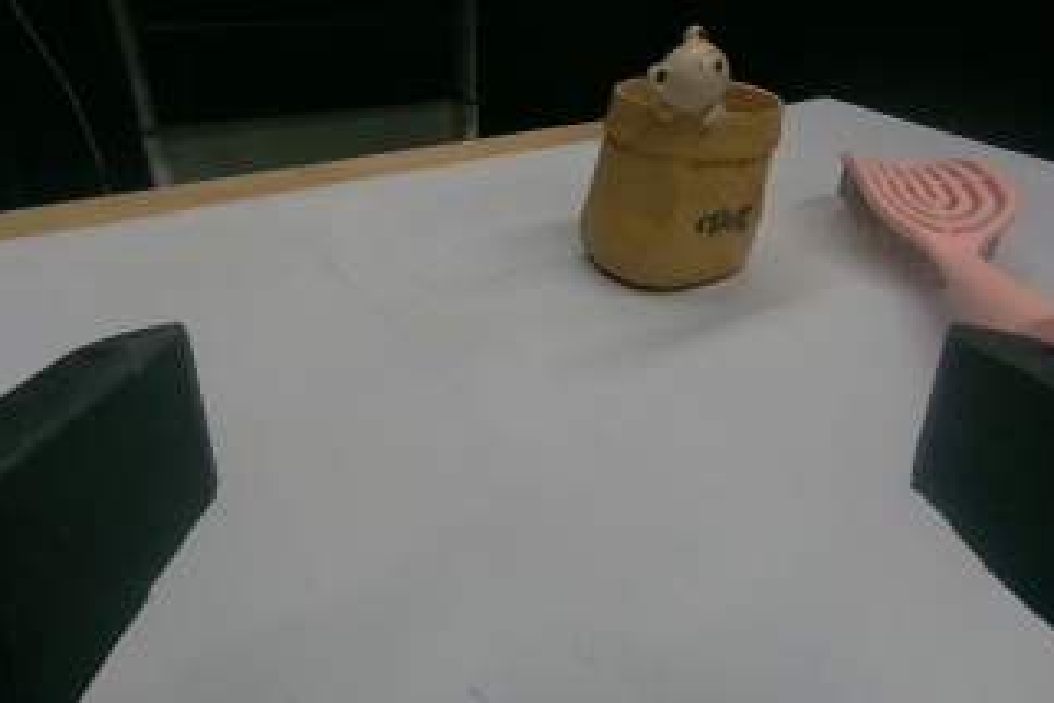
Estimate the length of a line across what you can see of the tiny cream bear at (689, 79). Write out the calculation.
Actual size ≈ 3.3 cm
Edges: (665, 57), (725, 113)
Size in the image = √((725 − 665)² + (113 − 57)²) = 82 px
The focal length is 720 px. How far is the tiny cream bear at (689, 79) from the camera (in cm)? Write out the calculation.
Depth = focal length × actual size ÷ size in the image = 720 × 3.3 ÷ 82 = 29.0 cm
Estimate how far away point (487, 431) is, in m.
0.24
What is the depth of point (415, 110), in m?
1.75
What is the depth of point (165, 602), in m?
0.18
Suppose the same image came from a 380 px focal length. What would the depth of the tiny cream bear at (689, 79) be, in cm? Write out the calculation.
Depth = focal length × actual size ÷ size in the image = 380 × 3.3 ÷ 82 = 15.3 cm
